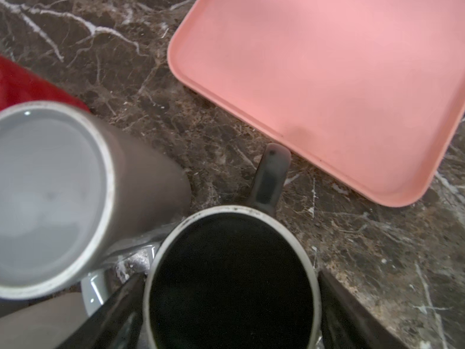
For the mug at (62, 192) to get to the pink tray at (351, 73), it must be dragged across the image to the right.
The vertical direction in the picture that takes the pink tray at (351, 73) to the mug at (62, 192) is down.
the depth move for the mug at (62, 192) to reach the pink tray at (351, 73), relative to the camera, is farther
